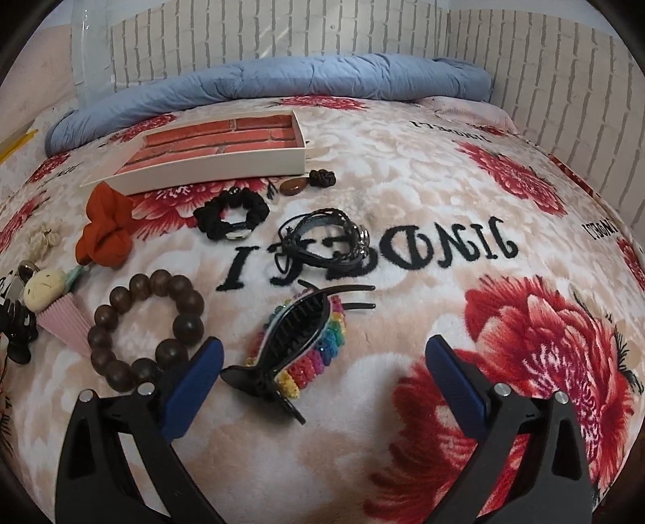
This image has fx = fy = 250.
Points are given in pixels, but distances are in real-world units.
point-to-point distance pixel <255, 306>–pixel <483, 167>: 446 mm.
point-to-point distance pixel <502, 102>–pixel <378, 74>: 569 mm.
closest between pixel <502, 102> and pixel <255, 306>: Pixel <255, 306>.
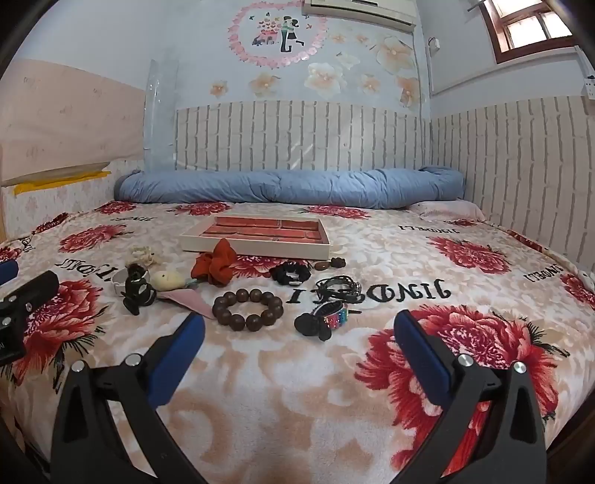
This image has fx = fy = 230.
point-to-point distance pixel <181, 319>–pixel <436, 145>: 1694 mm.
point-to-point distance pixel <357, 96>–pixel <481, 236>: 1167 mm.
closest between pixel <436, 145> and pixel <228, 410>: Pixel <228, 410>.
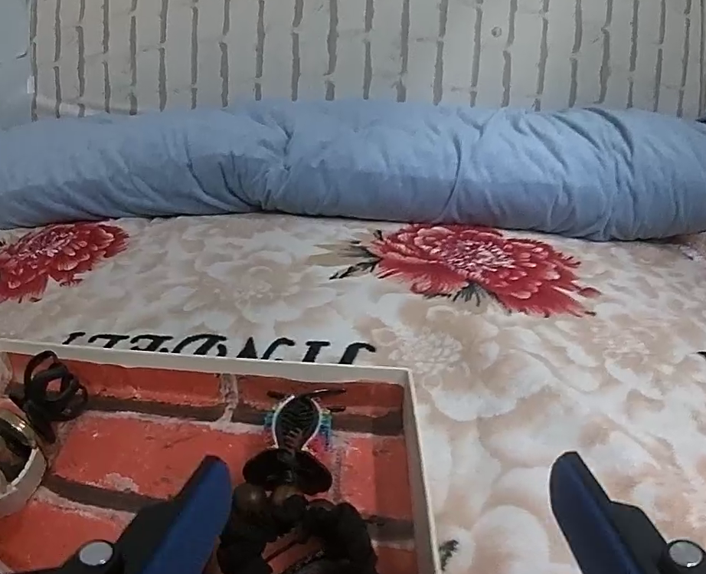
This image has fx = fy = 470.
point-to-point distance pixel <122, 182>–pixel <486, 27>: 814 mm.
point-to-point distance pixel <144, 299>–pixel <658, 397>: 468 mm.
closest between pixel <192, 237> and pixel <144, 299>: Pixel <144, 299>.
